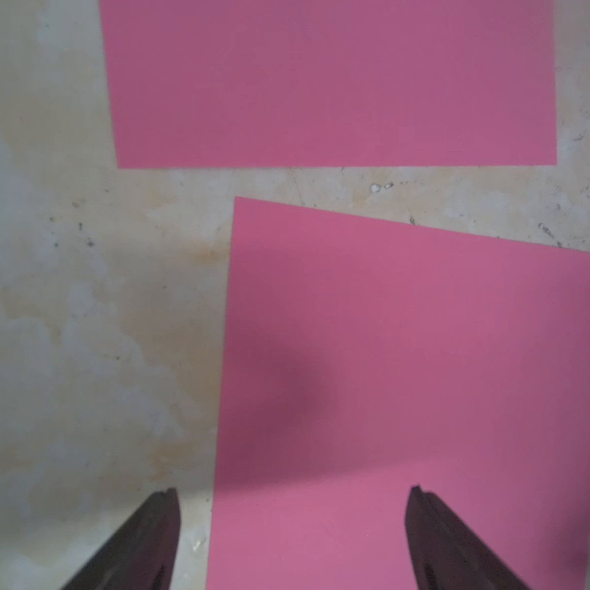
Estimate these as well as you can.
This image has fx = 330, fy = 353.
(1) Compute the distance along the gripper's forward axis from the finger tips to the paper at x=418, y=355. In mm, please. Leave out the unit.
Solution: 55
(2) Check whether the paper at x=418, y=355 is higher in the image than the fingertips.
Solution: yes
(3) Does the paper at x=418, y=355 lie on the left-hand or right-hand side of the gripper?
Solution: right
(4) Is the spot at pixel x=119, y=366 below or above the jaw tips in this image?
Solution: above
